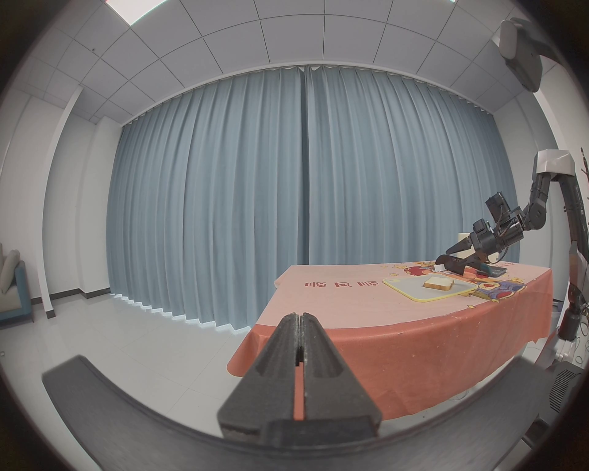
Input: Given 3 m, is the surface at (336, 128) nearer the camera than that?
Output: Yes.
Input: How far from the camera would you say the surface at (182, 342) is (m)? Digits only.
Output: 1.04
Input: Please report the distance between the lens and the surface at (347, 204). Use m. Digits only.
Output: 1.29
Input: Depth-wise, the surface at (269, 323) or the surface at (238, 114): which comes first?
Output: surface at (269, 323)
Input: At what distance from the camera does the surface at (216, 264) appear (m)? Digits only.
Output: 1.36
